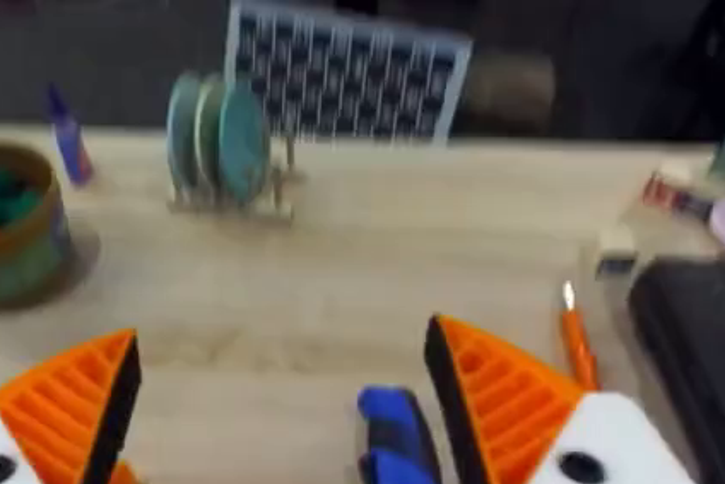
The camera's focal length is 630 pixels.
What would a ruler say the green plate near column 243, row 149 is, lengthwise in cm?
11
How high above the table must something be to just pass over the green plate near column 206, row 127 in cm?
11
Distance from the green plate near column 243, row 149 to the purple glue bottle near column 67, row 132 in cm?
18
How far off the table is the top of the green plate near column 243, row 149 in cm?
11
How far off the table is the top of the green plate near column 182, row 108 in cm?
11
